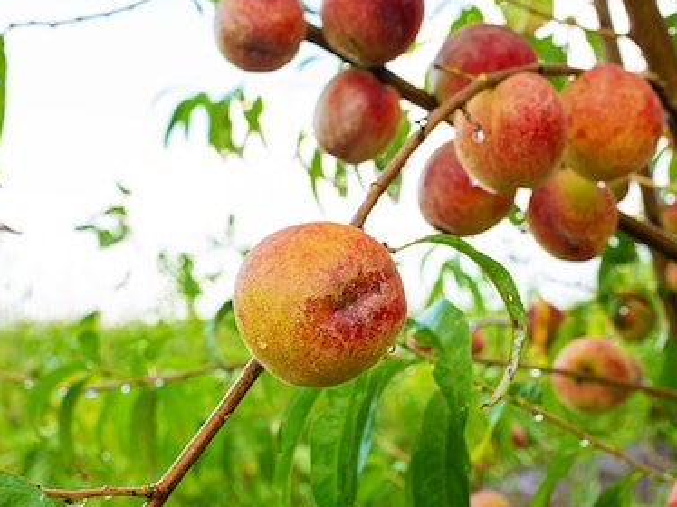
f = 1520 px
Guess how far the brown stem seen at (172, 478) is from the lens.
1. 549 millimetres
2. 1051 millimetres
1
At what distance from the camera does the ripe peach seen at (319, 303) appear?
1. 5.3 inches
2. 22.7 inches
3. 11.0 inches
2
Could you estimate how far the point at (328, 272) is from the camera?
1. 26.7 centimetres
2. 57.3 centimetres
2
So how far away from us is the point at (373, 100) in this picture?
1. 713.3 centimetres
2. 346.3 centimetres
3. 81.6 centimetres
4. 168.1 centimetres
3
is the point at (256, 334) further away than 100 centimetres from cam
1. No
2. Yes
1
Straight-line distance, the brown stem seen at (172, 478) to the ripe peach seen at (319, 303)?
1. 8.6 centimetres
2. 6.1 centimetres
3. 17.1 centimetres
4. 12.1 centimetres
1
